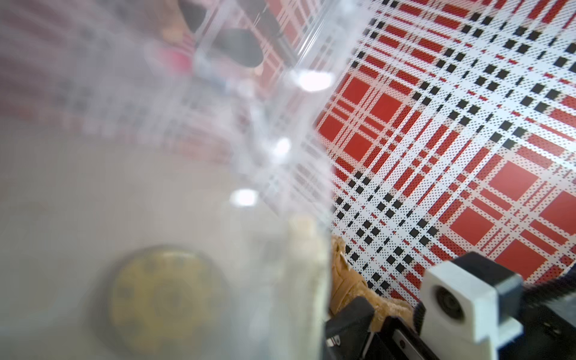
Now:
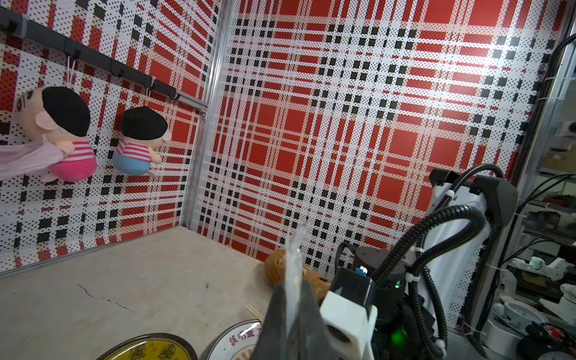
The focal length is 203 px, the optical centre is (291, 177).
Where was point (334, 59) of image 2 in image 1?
[462, 55]
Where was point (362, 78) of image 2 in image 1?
[490, 88]
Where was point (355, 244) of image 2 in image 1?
[402, 265]
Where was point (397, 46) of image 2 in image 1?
[558, 63]
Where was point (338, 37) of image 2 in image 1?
[480, 30]
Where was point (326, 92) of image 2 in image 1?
[436, 89]
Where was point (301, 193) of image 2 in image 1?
[360, 187]
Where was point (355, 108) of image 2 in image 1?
[466, 119]
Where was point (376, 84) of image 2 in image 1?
[507, 100]
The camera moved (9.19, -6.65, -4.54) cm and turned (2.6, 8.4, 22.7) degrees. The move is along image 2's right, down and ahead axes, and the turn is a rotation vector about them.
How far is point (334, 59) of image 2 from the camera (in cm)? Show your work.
In image 1: (462, 55)
Lens distortion: small, but non-square pixels can throw off triangulation
Estimated depth ≈ 68.4 cm
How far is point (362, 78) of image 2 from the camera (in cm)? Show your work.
In image 1: (490, 88)
Lens distortion: small, but non-square pixels can throw off triangulation
Estimated depth ≈ 66.0 cm
